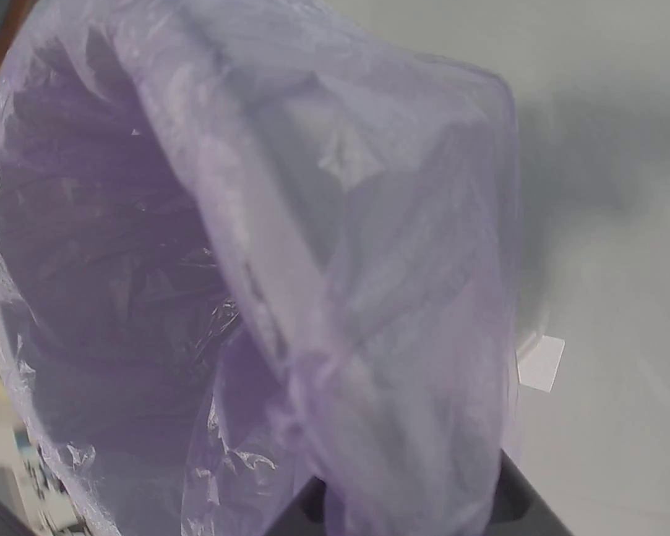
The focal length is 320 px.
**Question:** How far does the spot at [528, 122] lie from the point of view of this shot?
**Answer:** Around 24.6 cm.

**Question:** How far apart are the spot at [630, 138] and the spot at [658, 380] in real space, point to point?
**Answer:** Looks like 22.3 cm.

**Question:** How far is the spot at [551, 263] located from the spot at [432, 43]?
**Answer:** approx 28.0 cm

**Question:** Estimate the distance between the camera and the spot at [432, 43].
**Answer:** Roughly 30.4 cm.

